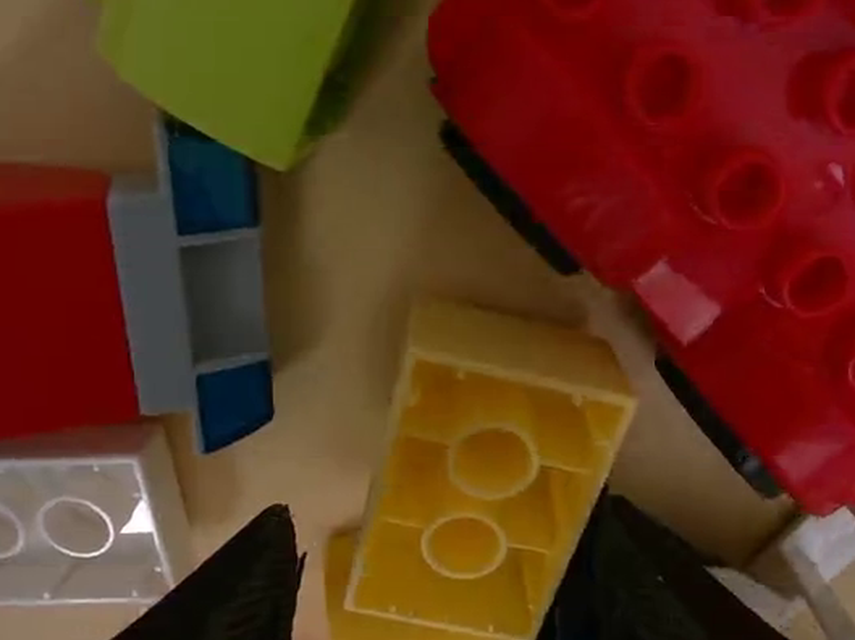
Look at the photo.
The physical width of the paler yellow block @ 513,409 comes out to 1.2 inches.
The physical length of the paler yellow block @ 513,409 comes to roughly 2.0 inches.
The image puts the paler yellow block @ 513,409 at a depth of 3.4 inches.
